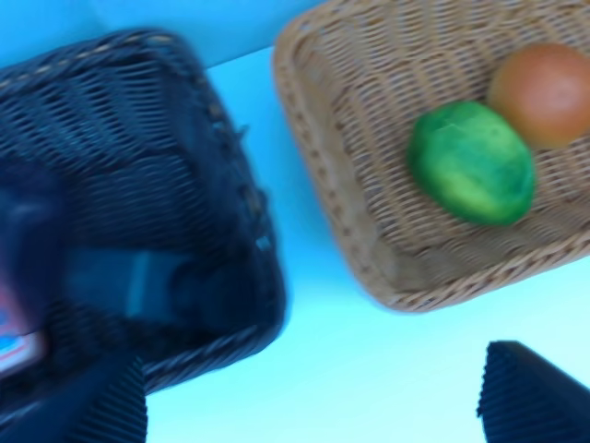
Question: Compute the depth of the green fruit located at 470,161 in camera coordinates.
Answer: Its depth is about 32.0 cm.

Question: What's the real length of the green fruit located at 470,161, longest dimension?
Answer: Best guess, 8.3 cm.

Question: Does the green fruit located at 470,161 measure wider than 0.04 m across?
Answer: yes

